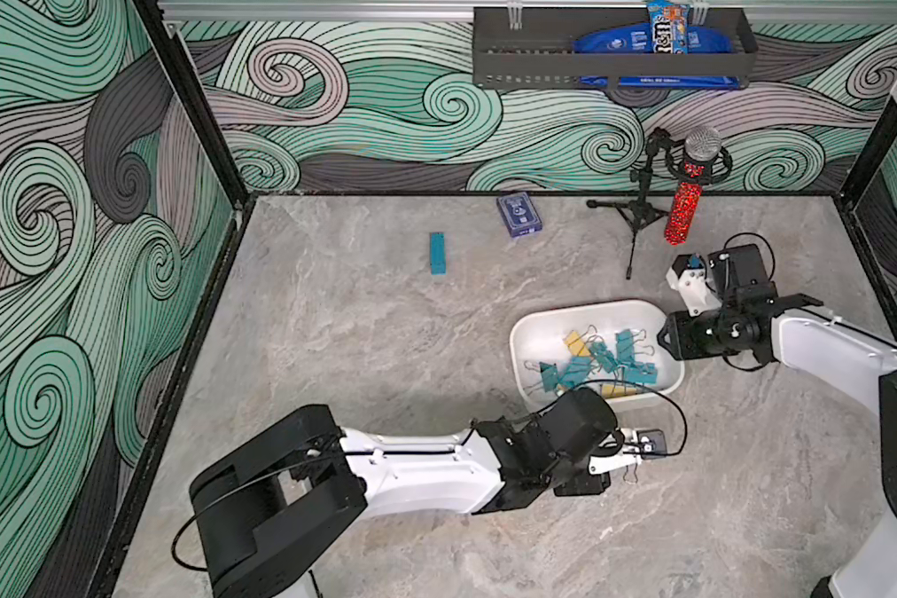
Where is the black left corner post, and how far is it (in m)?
(156, 3), 0.950 m
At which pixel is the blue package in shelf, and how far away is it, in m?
(623, 38), 0.947 m
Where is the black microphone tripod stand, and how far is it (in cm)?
(663, 155), 98.0 cm
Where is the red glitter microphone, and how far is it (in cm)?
(702, 148), 92.2 cm
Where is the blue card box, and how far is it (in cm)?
(520, 216), 118.3 cm
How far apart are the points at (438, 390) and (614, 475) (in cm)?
28.5
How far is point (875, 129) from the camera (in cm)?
115.1
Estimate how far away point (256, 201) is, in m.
1.239
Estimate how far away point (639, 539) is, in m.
0.838
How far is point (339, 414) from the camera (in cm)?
94.9
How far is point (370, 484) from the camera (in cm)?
47.8
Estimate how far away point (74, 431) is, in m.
0.818
